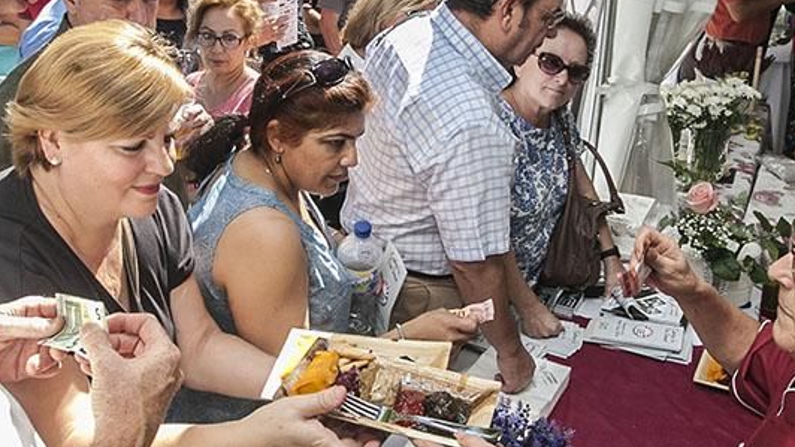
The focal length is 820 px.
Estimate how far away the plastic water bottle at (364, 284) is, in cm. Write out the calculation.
Opposite edges: (359, 219), (359, 334)
Real size ≈ 36.6 cm
Apparent size = 334 - 219 = 115 px
Distance from the camera = focal length · real size / apparent size = 820 · 36.6 / 115 = 261.0 cm
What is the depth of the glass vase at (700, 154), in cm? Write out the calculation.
Opposite edges: (686, 124), (686, 186)
Real size ≈ 25.7 cm
Apparent size = 186 - 124 = 62 px
Distance from the camera = focal length · real size / apparent size = 820 · 25.7 / 62 = 339.9 cm
